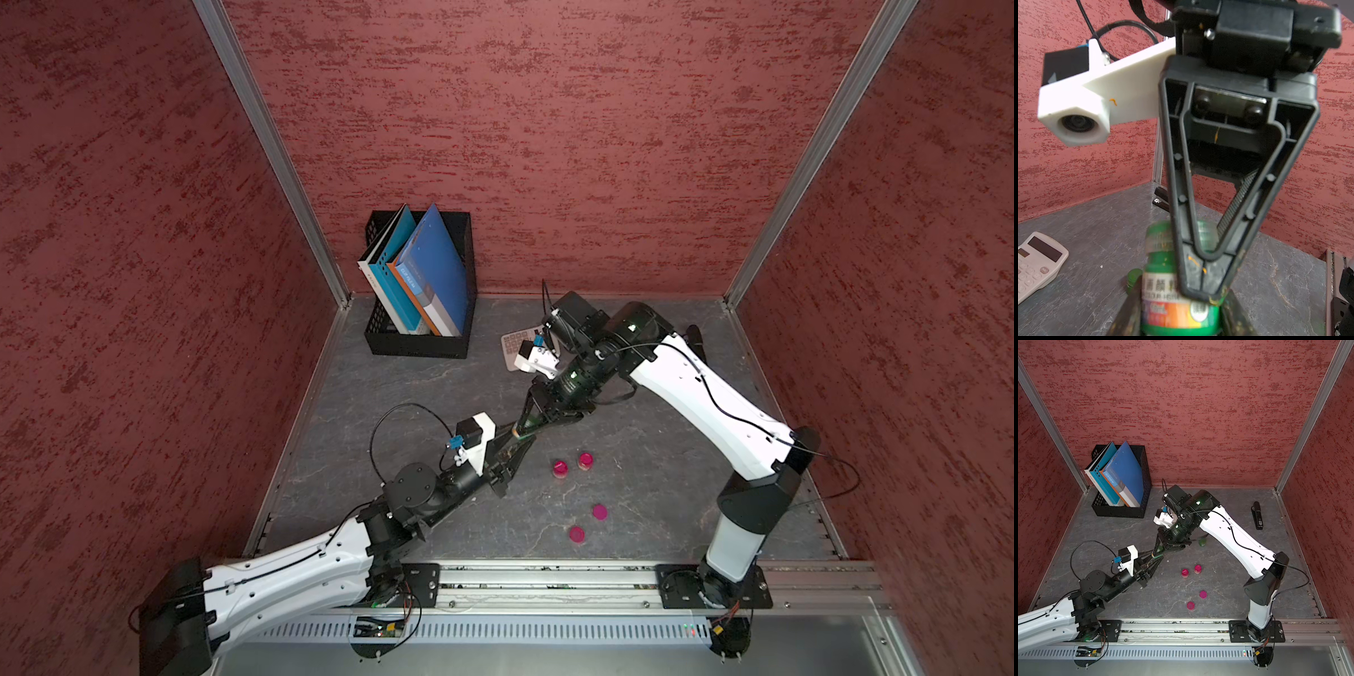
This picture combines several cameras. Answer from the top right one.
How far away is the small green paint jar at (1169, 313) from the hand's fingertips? 1.2in
